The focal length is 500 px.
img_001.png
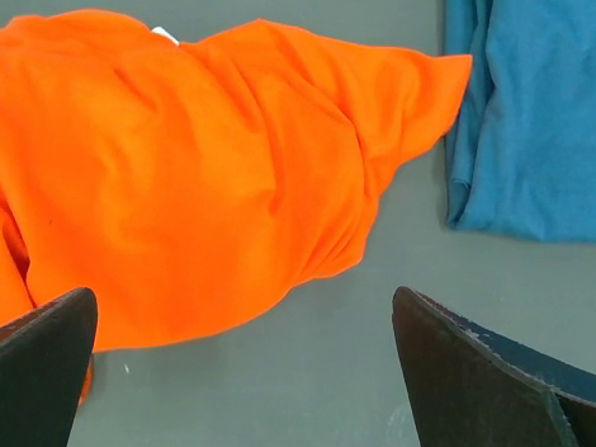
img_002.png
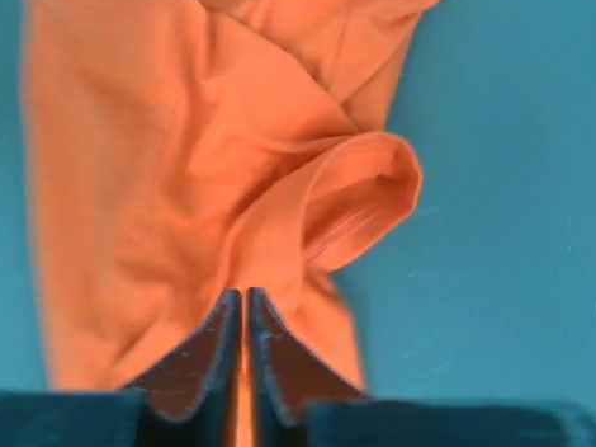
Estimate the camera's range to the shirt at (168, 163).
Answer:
Approximately 23.9 cm
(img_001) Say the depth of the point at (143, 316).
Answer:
Approximately 26.7 cm
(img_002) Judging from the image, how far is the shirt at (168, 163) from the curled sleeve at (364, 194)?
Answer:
Approximately 9.7 cm
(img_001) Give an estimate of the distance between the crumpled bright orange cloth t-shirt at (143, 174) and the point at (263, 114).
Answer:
Approximately 8.5 cm
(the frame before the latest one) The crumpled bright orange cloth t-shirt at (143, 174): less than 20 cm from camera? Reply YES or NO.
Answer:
NO
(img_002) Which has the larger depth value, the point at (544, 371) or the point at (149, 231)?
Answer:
The point at (544, 371)
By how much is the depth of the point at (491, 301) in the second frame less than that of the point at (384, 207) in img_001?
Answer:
7.8 cm
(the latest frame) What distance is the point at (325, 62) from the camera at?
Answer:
Approximately 24.3 cm
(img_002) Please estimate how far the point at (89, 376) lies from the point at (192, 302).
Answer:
Approximately 7.2 cm
